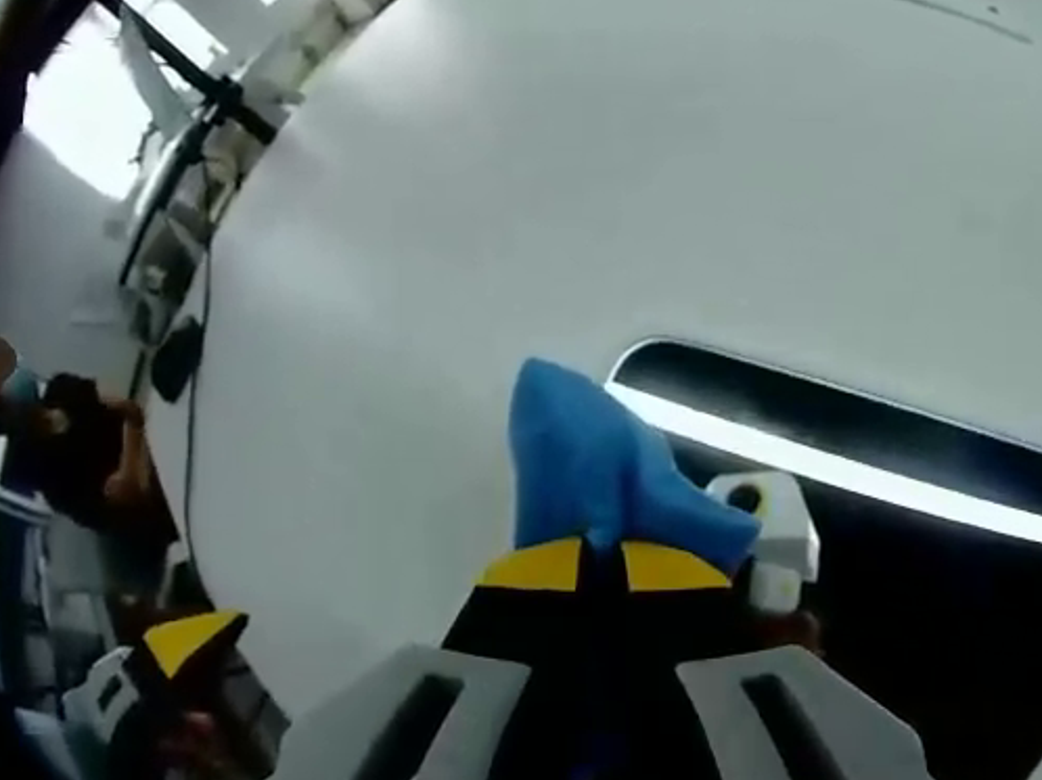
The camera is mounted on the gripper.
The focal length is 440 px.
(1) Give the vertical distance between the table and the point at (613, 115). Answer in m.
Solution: 0.000
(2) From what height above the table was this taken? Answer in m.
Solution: 0.146
